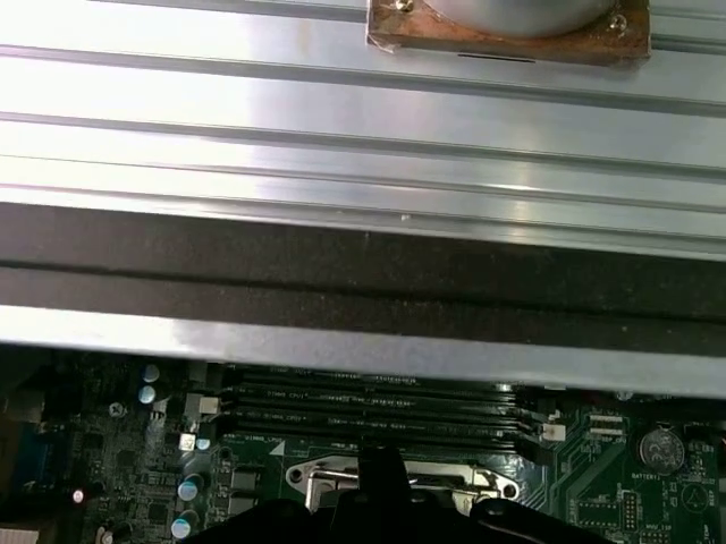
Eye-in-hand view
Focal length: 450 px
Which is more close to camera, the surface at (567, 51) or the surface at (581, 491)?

surface at (581, 491)

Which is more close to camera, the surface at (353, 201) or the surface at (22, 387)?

surface at (22, 387)

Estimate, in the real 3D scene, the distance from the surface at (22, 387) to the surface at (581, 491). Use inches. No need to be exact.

9

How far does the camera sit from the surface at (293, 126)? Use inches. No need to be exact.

10

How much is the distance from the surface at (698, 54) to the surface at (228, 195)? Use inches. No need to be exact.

11

